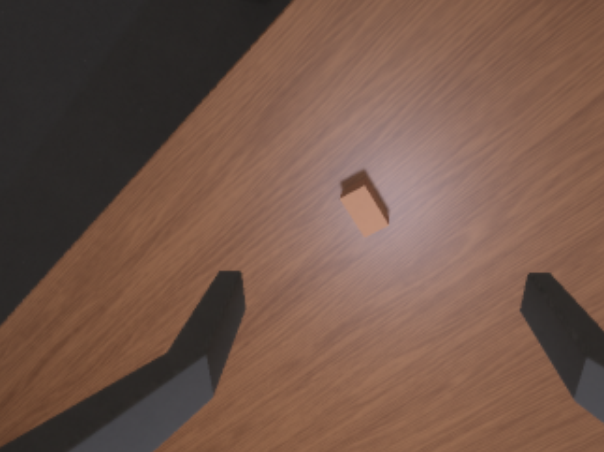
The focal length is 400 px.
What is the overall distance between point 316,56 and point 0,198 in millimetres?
1595

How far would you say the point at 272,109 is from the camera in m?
0.372

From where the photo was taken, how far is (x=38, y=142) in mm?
1409

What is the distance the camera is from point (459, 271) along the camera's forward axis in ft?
1.334

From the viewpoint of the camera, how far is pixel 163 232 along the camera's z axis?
1.488ft

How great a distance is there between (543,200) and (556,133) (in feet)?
0.213

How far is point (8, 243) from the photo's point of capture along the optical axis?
1.618 m

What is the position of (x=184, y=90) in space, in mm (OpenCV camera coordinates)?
(-349, -414, 1234)

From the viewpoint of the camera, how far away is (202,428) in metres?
0.577

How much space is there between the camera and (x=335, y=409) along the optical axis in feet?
1.708

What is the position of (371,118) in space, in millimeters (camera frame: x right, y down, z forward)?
(65, -99, 357)

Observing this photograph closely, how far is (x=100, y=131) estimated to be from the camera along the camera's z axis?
1.348 m
